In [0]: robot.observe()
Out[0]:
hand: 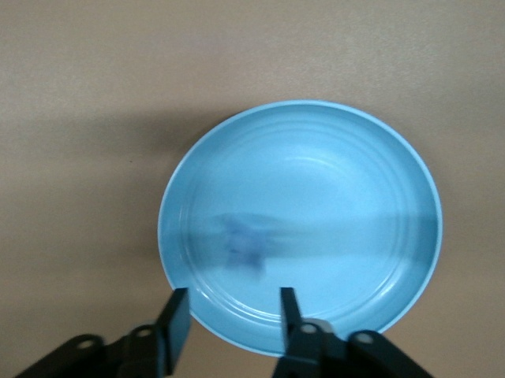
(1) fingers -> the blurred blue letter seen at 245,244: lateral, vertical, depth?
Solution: right: 0.5 centimetres / up: 0.9 centimetres / forward: 7.4 centimetres
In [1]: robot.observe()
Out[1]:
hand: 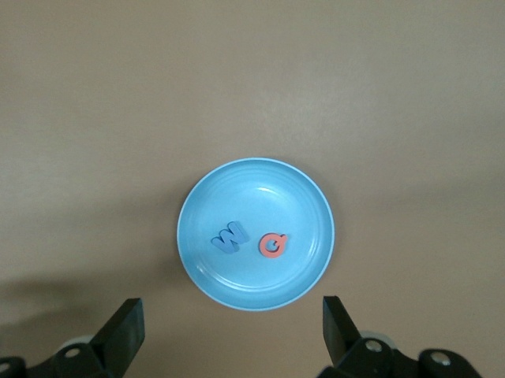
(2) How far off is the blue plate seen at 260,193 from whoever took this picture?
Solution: 39.8 centimetres
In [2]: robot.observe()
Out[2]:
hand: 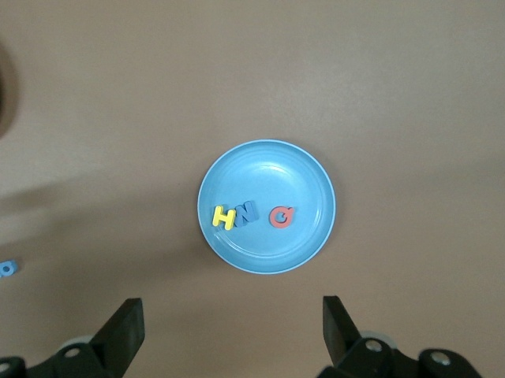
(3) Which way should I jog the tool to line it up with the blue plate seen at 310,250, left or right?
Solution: right
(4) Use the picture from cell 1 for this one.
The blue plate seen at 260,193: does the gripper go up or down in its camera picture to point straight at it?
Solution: up
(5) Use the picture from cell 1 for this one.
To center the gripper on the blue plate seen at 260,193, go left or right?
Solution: right
